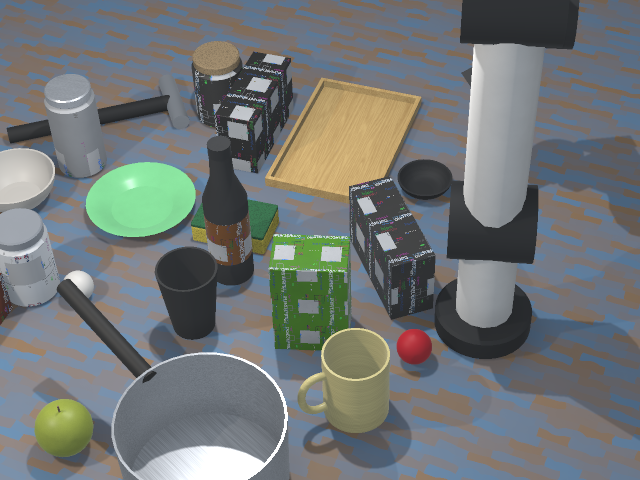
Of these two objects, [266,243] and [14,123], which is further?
[14,123]

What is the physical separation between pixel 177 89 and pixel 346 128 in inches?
11.14

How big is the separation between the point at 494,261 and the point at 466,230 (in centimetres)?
6.7

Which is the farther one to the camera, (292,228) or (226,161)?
(292,228)

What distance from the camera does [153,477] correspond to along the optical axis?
1498 millimetres

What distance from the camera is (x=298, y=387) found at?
1.594m

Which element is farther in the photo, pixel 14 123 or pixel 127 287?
pixel 14 123

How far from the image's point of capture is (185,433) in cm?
154.3

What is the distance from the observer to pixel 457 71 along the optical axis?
205.1cm

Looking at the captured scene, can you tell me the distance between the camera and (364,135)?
1938 mm

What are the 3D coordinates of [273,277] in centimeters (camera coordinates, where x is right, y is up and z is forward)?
(-5.7, -4.6, 154.4)

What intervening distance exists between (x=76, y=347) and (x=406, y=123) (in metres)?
0.626

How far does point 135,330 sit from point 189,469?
24.4cm

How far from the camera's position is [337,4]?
2197 mm

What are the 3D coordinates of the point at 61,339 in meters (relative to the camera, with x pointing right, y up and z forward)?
(-0.344, -0.132, 1.663)

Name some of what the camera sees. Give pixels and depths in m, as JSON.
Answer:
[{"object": "bowl", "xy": [424, 179], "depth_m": 1.861}, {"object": "tray", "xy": [343, 139], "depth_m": 1.933}]

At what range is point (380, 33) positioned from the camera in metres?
2.132

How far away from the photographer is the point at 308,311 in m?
1.583
